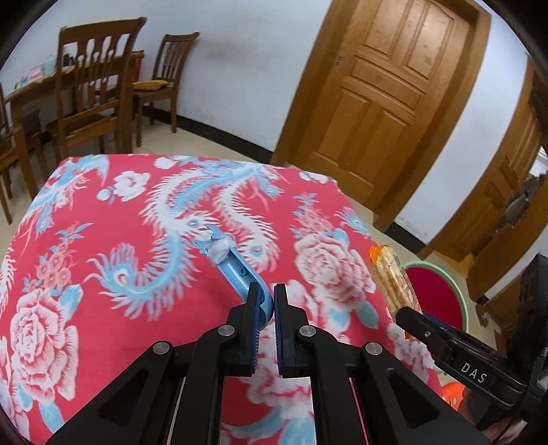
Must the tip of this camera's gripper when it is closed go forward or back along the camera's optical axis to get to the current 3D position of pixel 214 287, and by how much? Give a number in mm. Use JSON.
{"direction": "forward", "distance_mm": 64}

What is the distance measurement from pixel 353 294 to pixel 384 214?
131.3 cm

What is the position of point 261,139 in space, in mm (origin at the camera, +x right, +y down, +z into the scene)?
(-57, -689, 1431)

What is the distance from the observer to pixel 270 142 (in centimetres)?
141.9

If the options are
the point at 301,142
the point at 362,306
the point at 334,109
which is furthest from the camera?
the point at 301,142

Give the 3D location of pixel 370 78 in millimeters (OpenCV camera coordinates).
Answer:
(673, -1039, 1010)

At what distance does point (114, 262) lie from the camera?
0.173 m

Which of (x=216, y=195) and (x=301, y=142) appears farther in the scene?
(x=301, y=142)

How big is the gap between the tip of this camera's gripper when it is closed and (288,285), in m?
0.097

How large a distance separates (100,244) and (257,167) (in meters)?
0.291

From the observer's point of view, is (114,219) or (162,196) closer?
(114,219)

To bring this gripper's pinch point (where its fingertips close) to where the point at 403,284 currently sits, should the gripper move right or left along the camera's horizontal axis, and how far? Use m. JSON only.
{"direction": "right", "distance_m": 0.120}

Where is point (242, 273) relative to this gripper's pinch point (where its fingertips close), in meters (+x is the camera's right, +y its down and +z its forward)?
(-0.017, -0.010, 0.001)

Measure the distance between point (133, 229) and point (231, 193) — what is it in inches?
5.81

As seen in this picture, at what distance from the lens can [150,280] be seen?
0.582ft

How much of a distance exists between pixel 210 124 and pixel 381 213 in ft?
4.903

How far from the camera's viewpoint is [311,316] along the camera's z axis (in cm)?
20.3

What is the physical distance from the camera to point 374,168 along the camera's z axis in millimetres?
1370

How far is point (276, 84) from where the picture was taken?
1.133 meters

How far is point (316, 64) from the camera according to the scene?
0.954 metres

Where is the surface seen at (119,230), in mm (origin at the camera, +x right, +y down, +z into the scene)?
(-173, -4, 199)

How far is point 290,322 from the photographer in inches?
3.26

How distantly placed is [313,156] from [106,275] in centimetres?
159.8

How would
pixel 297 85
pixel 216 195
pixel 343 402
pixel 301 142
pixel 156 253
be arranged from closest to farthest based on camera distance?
pixel 343 402 → pixel 156 253 → pixel 216 195 → pixel 297 85 → pixel 301 142

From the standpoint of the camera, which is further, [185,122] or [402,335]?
[185,122]

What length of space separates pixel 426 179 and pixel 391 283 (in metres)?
1.312

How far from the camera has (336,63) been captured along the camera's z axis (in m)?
1.039
